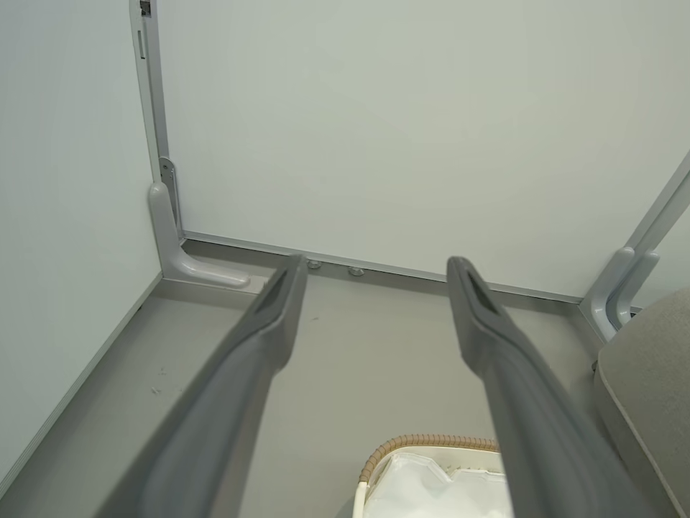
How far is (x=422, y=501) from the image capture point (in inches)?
16.60

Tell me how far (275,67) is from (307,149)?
0.143 m

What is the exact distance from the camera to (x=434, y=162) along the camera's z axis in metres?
0.671

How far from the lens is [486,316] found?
9.1cm

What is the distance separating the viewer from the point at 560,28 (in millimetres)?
532

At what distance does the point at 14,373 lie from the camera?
1.210 ft

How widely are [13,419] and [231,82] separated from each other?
1.849 ft

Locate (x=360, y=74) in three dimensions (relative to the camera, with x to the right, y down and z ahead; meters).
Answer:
(0.027, -0.310, 0.596)

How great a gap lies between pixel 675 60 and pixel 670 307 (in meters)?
0.414

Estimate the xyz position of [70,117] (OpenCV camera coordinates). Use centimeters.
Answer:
(-30.5, -15.7, 40.0)

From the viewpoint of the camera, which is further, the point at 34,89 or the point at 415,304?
the point at 415,304

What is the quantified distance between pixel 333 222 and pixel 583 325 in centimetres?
67.2

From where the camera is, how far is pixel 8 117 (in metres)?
0.324

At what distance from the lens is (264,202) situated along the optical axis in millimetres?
745

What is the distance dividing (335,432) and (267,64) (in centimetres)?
62.2

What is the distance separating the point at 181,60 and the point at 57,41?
26.8 centimetres

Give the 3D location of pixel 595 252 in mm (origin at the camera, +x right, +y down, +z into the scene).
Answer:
(568, -15, 751)

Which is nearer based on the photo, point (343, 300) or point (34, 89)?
point (34, 89)

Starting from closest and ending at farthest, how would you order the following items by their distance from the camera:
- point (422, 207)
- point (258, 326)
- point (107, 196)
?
point (258, 326) → point (107, 196) → point (422, 207)

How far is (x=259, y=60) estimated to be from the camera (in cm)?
59.6

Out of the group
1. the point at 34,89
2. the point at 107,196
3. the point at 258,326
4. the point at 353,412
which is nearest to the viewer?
the point at 258,326

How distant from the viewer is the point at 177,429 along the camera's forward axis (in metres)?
0.064
